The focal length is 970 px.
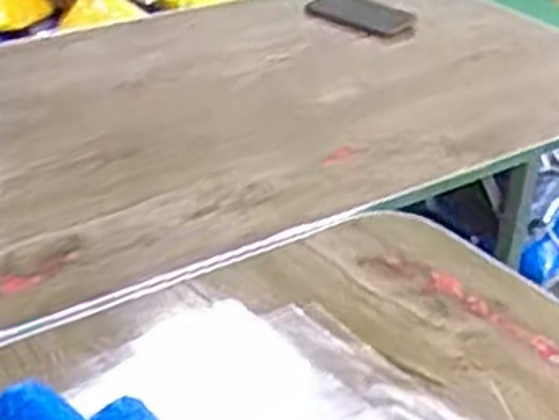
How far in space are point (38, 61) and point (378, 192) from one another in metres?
0.523

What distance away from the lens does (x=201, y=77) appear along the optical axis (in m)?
1.271

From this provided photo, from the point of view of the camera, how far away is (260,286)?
85.7 cm

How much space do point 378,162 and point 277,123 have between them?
0.145m

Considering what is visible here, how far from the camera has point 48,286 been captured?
2.748ft

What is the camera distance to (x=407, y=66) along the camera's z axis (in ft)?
4.391

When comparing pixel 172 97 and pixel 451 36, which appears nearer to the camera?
pixel 172 97

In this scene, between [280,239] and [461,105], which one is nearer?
[280,239]

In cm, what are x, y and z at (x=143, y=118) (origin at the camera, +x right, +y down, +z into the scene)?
(-15.7, -10.5, 114.7)

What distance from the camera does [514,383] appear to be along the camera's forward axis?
748 millimetres

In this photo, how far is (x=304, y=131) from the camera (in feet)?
3.726

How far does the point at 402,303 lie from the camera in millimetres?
839

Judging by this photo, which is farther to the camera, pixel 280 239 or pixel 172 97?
pixel 172 97

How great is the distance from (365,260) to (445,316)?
102 mm

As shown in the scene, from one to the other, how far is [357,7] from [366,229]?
64.8cm

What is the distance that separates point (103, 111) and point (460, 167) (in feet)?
1.370

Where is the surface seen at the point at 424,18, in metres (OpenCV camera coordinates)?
(0.218, -0.287, 1.470)

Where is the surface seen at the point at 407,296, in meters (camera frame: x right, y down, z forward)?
(0.113, 0.076, 0.848)

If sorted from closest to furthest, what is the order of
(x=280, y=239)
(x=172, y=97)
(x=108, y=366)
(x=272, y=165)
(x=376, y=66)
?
1. (x=108, y=366)
2. (x=280, y=239)
3. (x=272, y=165)
4. (x=172, y=97)
5. (x=376, y=66)

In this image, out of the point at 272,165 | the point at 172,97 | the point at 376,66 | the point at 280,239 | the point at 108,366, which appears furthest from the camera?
the point at 376,66

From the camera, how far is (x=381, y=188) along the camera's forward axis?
1013mm

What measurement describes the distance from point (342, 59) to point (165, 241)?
535 millimetres

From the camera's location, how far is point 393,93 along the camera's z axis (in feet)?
4.116
